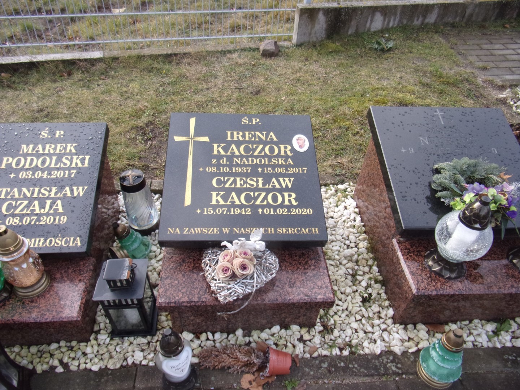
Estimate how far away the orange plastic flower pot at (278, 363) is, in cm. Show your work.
Edges: (271, 346), (271, 375)
True size ≈ 9.9 cm
Size in the image = 375 - 346 = 29 px
Focal length ≈ 360 px
Distance from the camera = focal length * true size / size in the image = 360 * 9.9 / 29 = 122.9 cm
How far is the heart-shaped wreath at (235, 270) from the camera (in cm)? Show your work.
Edges: (208, 283), (273, 253)
True size ≈ 24.8 cm
Size in the image = sqrt((273 - 208)^2 + (283 - 253)^2) = 72 px
Distance from the camera = focal length * true size / size in the image = 360 * 24.8 / 72 = 124.0 cm
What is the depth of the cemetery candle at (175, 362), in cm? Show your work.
Edges: (167, 328), (179, 389)
True size ≈ 20.8 cm
Size in the image = sqrt((179 - 167)^2 + (389 - 328)^2) = 62 px
Distance from the camera = focal length * true size / size in the image = 360 * 20.8 / 62 = 120.8 cm
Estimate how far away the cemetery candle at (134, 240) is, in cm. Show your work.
Edges: (113, 226), (150, 248)
True size ≈ 19.2 cm
Size in the image = sqrt((150 - 113)^2 + (248 - 226)^2) = 43 px
Distance from the camera = focal length * true size / size in the image = 360 * 19.2 / 43 = 160.7 cm
